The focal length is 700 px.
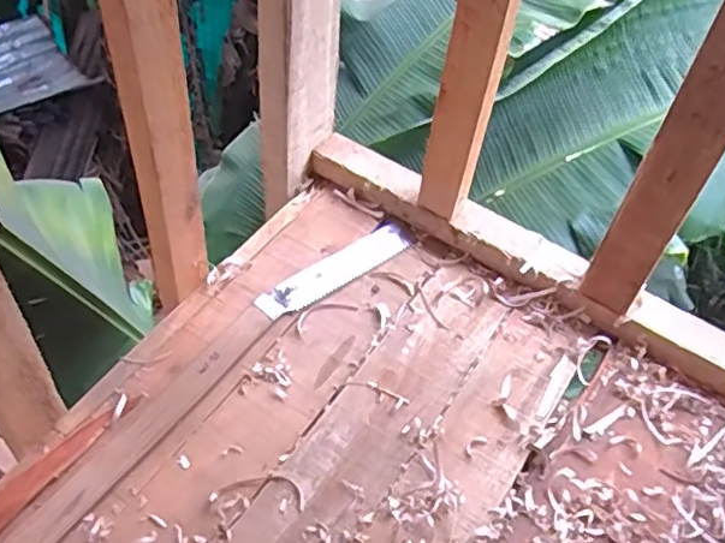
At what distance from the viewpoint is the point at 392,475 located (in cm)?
62.5

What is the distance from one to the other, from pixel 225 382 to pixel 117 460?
0.393 feet

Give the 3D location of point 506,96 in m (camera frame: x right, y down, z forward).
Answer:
(0.282, -0.343, 1.383)

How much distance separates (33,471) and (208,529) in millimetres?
160

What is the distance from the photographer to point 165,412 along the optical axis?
2.074 ft

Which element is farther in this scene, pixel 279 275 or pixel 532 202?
pixel 532 202

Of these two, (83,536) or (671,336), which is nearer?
(83,536)

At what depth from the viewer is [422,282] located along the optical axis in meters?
0.76

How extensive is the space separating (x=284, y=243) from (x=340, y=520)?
31.0 centimetres

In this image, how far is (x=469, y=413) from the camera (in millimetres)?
664

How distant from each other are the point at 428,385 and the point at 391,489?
0.11 meters

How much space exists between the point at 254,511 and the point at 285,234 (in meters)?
0.31

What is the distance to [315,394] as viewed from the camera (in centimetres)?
66.7

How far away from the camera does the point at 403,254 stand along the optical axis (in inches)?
30.60

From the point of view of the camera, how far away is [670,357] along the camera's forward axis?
0.70 metres

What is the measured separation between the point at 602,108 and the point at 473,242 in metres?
0.87

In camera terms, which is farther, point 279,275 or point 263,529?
point 279,275

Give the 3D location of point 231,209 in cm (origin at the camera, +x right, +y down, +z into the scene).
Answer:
(-32.4, -15.3, 171.5)

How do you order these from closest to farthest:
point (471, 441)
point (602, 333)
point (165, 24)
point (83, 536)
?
point (165, 24)
point (83, 536)
point (471, 441)
point (602, 333)

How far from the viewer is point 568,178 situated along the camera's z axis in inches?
56.08

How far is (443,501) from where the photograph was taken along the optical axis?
0.60 metres

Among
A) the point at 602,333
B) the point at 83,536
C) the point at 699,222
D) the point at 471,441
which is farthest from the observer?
the point at 699,222

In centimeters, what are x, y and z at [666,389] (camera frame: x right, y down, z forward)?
(29.6, 11.5, 69.3)
